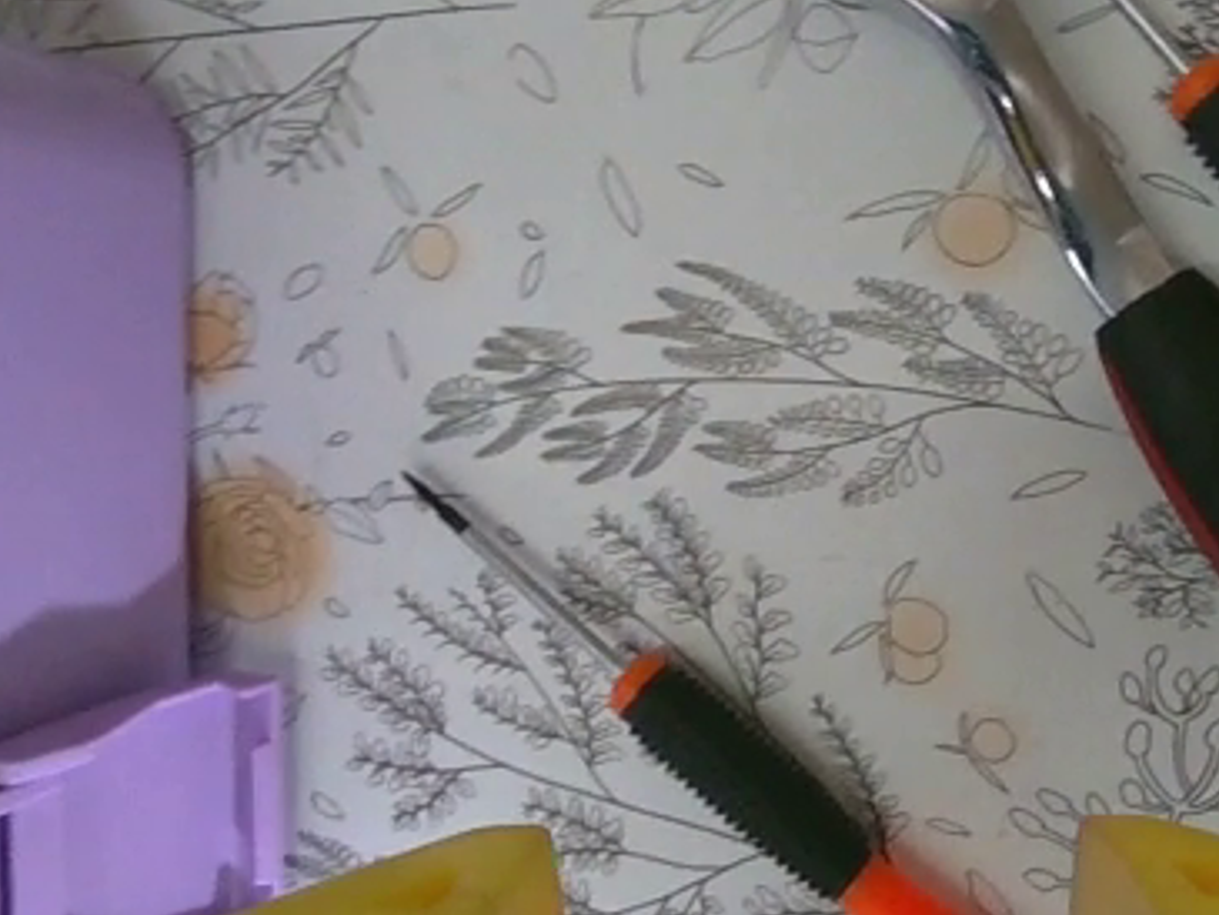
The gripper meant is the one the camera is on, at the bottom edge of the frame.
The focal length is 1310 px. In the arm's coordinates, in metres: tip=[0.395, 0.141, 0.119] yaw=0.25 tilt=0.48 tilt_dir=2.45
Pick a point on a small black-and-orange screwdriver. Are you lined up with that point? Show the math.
Small black-and-orange screwdriver: pixel (826, 839)
Going straight down, the gripper lands at: (1016, 585)
Error right in the picture ~ -0.028 m
Error up in the picture ~ -0.037 m
Picture right, in the arm's axes = (cos(yaw), sin(yaw)) = (cos(0.25), sin(0.25)) = (0.969, 0.247)
Picture up, in the arm's axes = (-sin(yaw), cos(yaw)) = (-0.247, 0.969)
Move = error right * picture right + error up * picture up = -0.028 * (0.969, 0.247) + (-0.037) * (-0.247, 0.969) = (-0.018, -0.043) m
Goal = tip + move = (0.395, 0.141) + (-0.018, -0.043) = (0.377, 0.098) m
Length of the move = sqrt((-0.018)**2 + (-0.043)**2) = 0.047 m
Lined up (within 0.02 m)? 0.047 >= 0.02, so no
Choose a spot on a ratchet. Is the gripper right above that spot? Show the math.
Ratchet: pixel (1127, 255)
Going straight down, the gripper lands at: (1016, 585)
Error right in the picture ~ 0.016 m
Error up in the picture ~ 0.048 m
Picture right, in the arm's axes = (cos(yaw), sin(yaw)) = (cos(0.25), sin(0.25)) = (0.969, 0.247)
Picture up, in the arm's axes = (-sin(yaw), cos(yaw)) = (-0.247, 0.969)
Move = error right * picture right + error up * picture up = 0.016 * (0.969, 0.247) + 0.048 * (-0.247, 0.969) = (0.004, 0.050) m
Goal = tip + move = (0.395, 0.141) + (0.004, 0.050) = (0.399, 0.191) m
Length of the move = sqrt(0.004**2 + 0.050**2) = 0.050 m
Lined up (within 0.02 m)? 0.050 >= 0.02, so no
